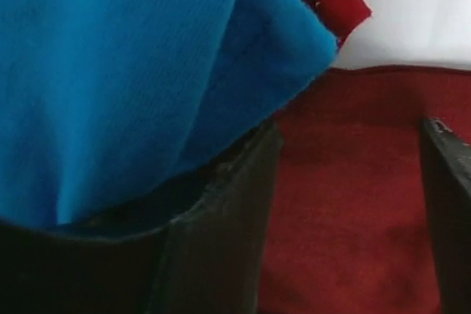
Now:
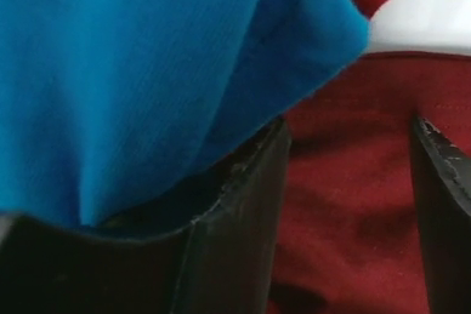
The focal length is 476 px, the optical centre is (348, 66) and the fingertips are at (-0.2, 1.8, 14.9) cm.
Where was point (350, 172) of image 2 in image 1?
[339, 189]
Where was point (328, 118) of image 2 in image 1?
[314, 131]
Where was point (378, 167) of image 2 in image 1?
[366, 183]
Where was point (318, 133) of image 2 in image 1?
[305, 148]
